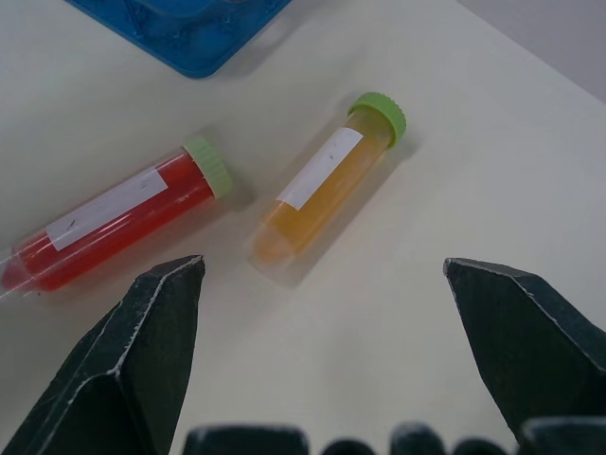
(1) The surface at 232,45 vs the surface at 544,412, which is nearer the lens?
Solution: surface at 544,412
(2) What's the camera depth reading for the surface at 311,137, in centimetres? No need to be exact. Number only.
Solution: 23
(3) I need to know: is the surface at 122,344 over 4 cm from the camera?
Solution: yep
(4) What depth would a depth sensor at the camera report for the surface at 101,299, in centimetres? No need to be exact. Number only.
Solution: 19
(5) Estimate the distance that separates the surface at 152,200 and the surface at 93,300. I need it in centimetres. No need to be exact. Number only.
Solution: 6
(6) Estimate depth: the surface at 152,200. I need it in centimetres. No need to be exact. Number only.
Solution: 18
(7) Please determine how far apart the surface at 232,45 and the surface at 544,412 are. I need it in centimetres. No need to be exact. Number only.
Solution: 26
